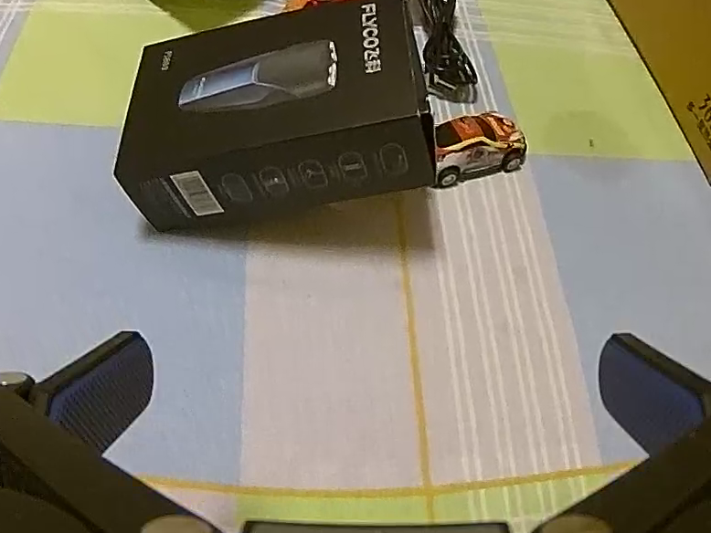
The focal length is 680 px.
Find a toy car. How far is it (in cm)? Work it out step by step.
Position in the image: (474, 145)
Edge pixels: (469, 115), (483, 173)
Size in pixels = sqrt((483 - 469)^2 + (173 - 115)^2) = 60 px
Physical size: about 3.1 cm
Distance from the camera = focal length * physical size / size in pixels = 680 * 3.1 / 60 = 35.1 cm
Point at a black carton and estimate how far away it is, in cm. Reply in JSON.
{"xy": [281, 112], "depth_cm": 26.3}
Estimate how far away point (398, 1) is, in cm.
28.9
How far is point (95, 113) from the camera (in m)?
0.338
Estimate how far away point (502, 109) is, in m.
0.392
